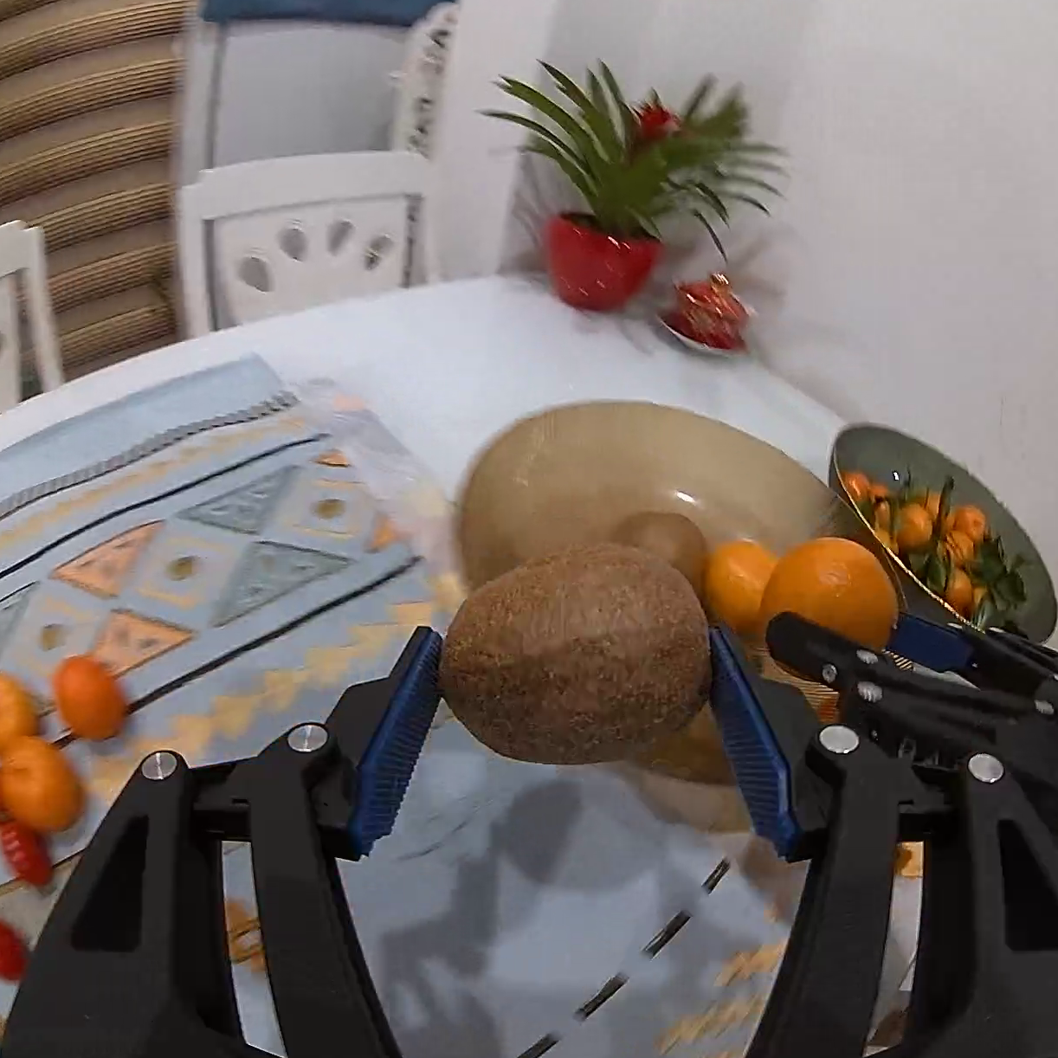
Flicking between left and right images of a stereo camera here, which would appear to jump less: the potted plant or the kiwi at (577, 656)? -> The potted plant
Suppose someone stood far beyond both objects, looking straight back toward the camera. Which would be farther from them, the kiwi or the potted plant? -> The kiwi
